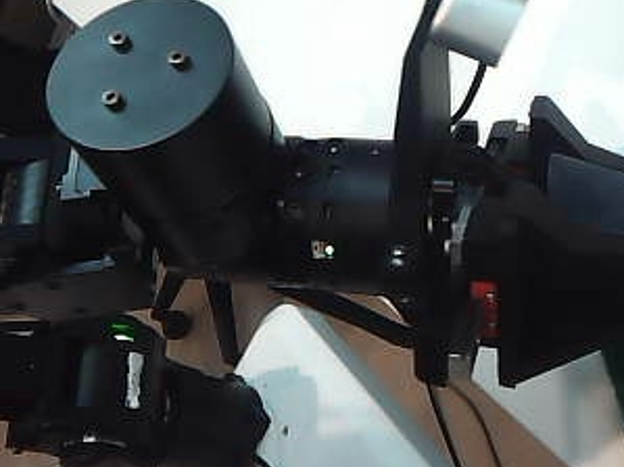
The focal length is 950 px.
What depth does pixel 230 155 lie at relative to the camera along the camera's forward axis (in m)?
0.299

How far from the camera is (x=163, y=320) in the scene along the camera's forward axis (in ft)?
8.010

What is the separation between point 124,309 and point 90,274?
0.024m

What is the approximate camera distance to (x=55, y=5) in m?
1.243

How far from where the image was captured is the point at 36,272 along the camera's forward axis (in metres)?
0.346

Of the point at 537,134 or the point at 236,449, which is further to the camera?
the point at 236,449

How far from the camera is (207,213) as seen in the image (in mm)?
311

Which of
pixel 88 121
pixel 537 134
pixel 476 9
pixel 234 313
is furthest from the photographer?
pixel 234 313

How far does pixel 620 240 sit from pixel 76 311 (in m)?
0.199

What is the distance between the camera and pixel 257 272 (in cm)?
34.3

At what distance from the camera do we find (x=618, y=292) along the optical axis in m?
0.293

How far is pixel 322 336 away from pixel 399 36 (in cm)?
19.1

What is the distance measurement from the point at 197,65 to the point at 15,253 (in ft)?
0.355

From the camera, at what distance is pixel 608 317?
295mm

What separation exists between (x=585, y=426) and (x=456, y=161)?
15.2cm

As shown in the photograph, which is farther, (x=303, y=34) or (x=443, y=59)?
(x=303, y=34)

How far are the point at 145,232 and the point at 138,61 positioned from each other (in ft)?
0.201

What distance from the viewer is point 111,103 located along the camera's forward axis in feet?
0.933

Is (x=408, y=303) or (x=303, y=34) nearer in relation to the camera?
(x=408, y=303)

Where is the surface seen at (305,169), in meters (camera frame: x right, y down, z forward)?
(-0.002, -0.022, 0.330)

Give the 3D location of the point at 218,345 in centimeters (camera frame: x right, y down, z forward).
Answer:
(-22.0, 26.1, 225.8)

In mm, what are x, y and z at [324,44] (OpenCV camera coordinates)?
(9, -132, 654)

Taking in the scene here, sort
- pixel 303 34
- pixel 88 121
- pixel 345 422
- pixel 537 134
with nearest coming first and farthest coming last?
pixel 88 121, pixel 537 134, pixel 345 422, pixel 303 34
